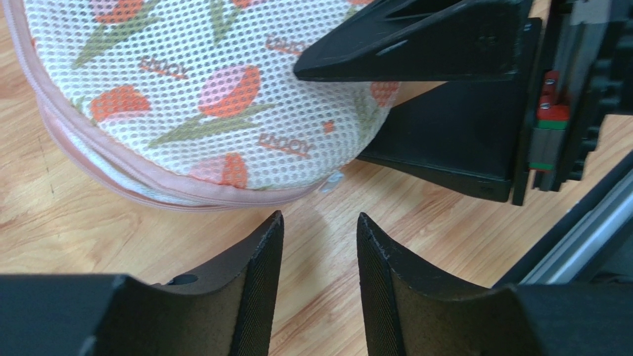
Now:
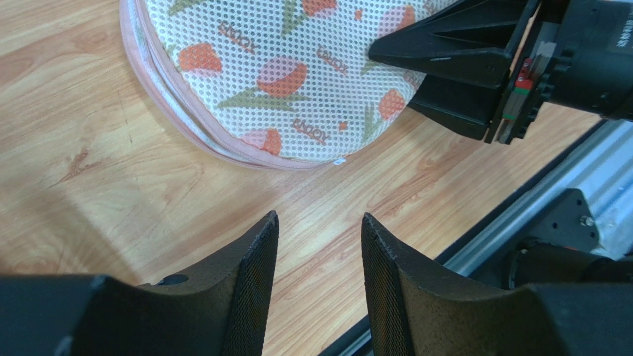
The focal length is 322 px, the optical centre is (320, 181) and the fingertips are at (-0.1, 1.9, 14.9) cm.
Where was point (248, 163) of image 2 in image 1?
[200, 206]
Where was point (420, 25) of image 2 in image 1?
[365, 13]
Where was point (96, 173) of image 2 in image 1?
[8, 233]
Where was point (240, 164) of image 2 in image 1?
[187, 210]
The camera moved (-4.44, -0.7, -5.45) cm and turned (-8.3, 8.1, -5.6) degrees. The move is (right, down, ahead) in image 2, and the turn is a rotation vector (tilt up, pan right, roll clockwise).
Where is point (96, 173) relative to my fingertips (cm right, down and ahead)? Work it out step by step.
Match in image 1: (8, 233)
Lens distortion: small
Without the rotation = (8, 233) rotated by (8.3, -8.1, 5.6) degrees = (-94, 153)
Shift in x = -94 - 96 = -190 px
Pixels from centre = -94 - 320 = -414 px
Depth = (focal length * move right - pixels from centre * move ahead) / shift = (322 * (-4.44) - (-414) * (-5.45)) / (-190) = (-1429.68 - 2256.3) / (-190) = -3685.98 / (-190) = 19.4 cm
Right of the camera: about -13.7 cm
Down from the camera: about -0.5 cm
From the fingertips = (right, down, depth) - fingertips = (-13.7, -0.5, 19.4) - (-0.1, 1.9, 14.9) = (-13.6, -2.4, 4.5) cm
Would closing now pinch that exact spot? no
